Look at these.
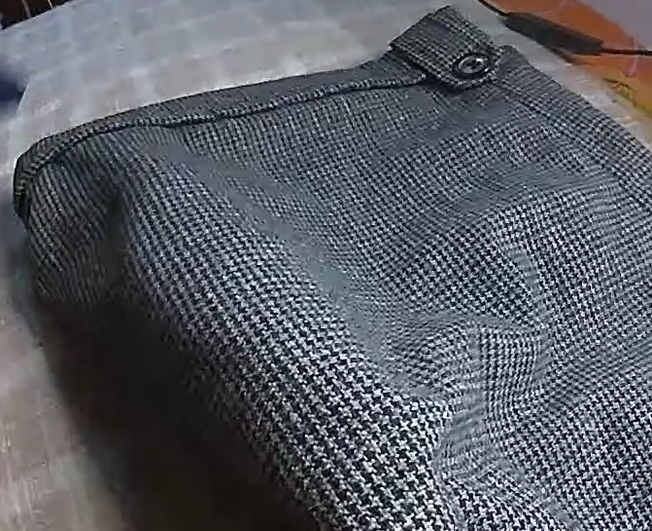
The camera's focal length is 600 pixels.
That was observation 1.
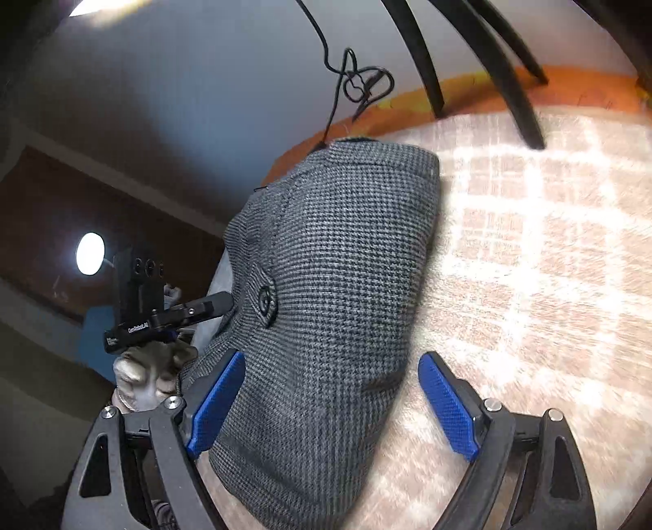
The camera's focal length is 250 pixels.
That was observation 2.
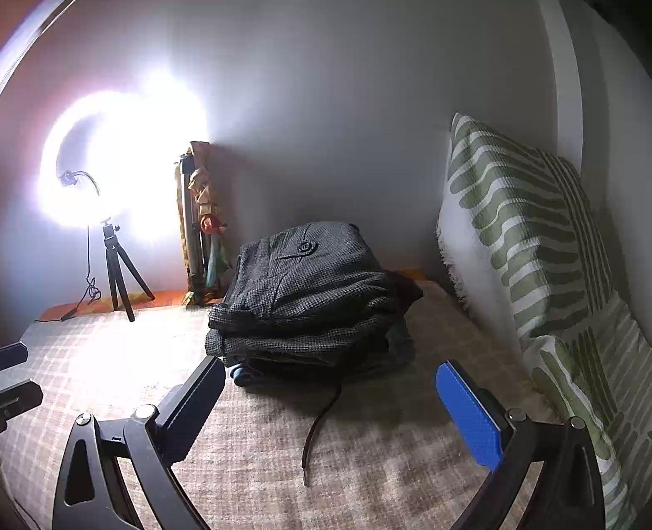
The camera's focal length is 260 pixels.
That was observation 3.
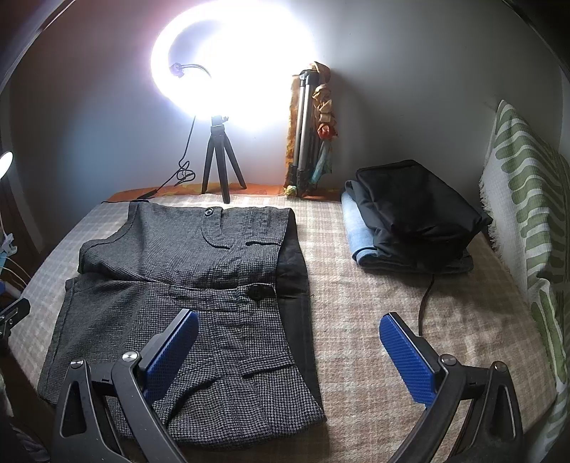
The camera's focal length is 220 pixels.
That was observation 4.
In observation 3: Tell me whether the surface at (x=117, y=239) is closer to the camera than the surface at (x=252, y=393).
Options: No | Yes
No
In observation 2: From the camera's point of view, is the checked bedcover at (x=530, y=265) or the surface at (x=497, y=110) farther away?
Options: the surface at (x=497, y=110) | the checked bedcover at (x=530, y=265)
the surface at (x=497, y=110)
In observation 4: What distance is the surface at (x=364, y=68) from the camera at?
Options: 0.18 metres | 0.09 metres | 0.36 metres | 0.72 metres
0.36 metres
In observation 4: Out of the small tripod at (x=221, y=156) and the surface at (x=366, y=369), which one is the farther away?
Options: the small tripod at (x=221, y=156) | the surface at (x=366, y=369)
the small tripod at (x=221, y=156)
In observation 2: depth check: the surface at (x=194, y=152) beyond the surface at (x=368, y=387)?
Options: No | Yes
Yes
